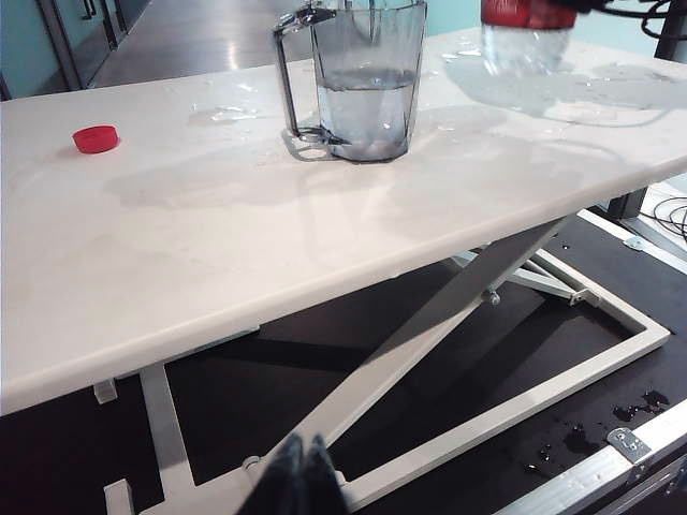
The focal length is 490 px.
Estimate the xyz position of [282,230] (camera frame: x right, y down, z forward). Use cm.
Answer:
(-4.1, -1.7, 28.8)

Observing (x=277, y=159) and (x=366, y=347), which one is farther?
(x=366, y=347)

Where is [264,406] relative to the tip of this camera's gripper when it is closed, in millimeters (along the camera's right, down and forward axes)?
(-95, 137, 483)

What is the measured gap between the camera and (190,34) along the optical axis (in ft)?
14.364

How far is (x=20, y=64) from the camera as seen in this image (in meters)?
2.368

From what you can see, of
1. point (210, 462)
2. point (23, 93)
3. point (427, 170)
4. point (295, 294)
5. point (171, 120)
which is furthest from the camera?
point (23, 93)

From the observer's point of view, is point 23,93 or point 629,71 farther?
point 23,93

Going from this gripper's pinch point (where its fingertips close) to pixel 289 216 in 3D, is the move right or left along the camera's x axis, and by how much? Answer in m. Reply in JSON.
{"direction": "left", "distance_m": 0.030}

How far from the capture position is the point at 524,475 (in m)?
0.507

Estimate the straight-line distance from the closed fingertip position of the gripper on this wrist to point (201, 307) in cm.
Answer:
15.3

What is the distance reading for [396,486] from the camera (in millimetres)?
495

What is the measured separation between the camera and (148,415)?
22.39 inches

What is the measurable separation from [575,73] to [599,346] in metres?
0.345

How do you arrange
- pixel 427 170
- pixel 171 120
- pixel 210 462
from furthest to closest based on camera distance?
1. pixel 210 462
2. pixel 171 120
3. pixel 427 170

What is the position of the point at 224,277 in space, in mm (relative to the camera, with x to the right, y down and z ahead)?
(-66, 10, 252)

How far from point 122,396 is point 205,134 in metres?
0.362

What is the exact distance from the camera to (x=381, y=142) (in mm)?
354

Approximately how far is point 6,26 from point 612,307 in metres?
2.781

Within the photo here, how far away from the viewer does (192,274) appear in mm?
255

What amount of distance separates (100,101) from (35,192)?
21.7cm

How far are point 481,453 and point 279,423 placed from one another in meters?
0.225

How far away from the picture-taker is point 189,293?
24.2 cm

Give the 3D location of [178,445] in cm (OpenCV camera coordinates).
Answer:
(-19.0, 20.4, 53.4)

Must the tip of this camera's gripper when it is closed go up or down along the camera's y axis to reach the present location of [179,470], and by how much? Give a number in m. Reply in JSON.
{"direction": "down", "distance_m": 0.183}

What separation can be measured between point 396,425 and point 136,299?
38.9 centimetres

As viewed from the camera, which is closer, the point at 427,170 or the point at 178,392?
the point at 427,170

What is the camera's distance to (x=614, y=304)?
2.260 ft
